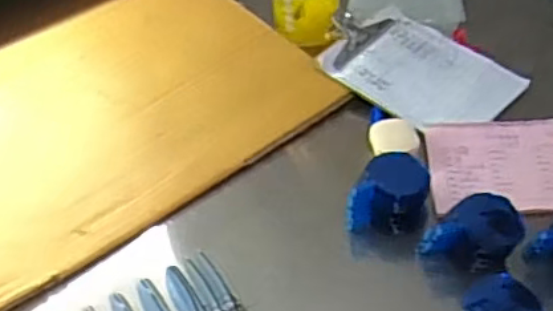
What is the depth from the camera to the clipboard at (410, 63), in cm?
89.5
